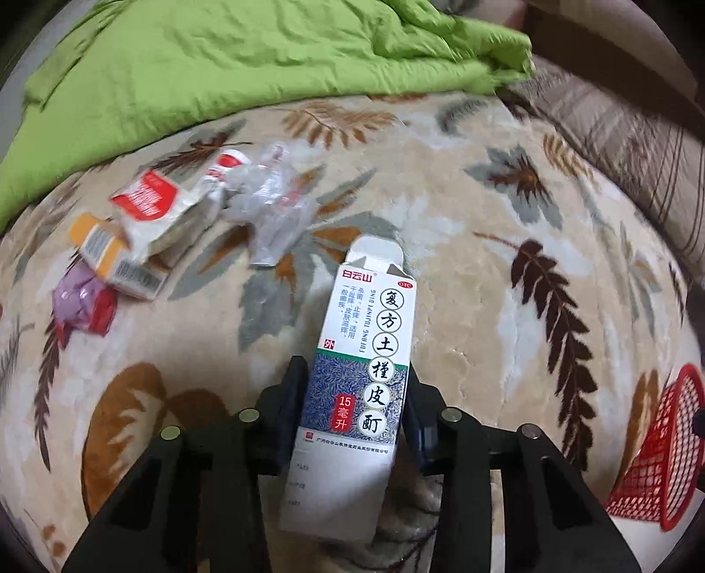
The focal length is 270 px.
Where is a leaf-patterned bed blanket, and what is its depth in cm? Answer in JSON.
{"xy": [484, 265], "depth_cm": 16.4}
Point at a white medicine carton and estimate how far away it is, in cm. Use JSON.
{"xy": [365, 353], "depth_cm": 9.7}
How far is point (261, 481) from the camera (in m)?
0.093
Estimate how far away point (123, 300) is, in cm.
14.1
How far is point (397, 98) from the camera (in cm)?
33.3
